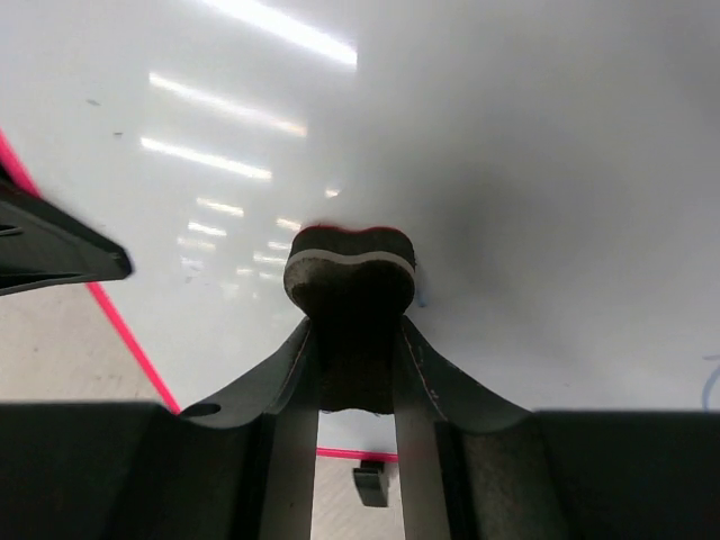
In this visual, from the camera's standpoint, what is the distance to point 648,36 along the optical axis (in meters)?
0.095

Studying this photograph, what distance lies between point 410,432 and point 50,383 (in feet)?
0.998

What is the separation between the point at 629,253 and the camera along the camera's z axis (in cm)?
12.5

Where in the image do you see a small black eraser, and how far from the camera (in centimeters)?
(350,282), 13.2 centimeters

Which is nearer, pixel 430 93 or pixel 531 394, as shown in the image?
pixel 430 93

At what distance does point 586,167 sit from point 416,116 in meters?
0.046

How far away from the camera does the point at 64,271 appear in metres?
0.165

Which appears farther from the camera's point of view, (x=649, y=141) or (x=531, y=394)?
(x=531, y=394)

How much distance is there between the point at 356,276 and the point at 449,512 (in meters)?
0.080

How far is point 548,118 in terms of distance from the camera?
108 mm

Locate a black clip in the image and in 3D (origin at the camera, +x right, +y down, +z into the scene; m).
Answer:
[371, 485], at (0.005, 0.102, 0.213)

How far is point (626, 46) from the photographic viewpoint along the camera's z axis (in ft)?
0.317

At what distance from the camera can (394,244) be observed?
0.133 metres

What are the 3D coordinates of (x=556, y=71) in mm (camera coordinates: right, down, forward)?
(46, -48, 102)

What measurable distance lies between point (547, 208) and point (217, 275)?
0.373 feet

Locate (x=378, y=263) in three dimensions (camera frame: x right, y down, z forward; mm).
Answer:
(5, -4, 128)

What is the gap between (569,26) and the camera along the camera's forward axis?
0.317ft

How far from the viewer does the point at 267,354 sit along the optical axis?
7.24 inches

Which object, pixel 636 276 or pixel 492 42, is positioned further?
pixel 636 276
